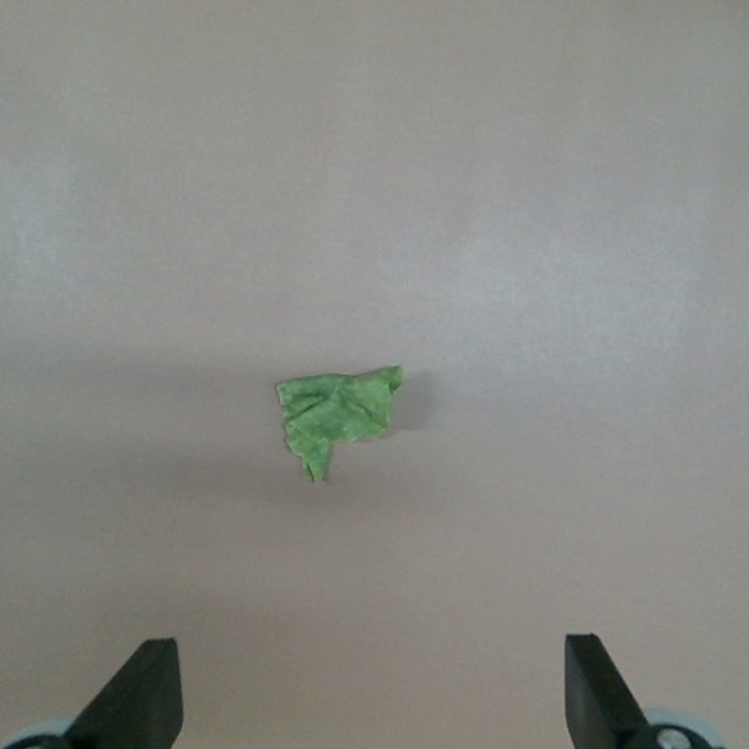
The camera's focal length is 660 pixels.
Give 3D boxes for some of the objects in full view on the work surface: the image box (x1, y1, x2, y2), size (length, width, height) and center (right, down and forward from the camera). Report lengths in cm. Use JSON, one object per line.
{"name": "green cloth", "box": [277, 366, 403, 482], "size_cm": [10.5, 8.8, 3.6], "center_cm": [-2.5, 4.3, 55.6]}

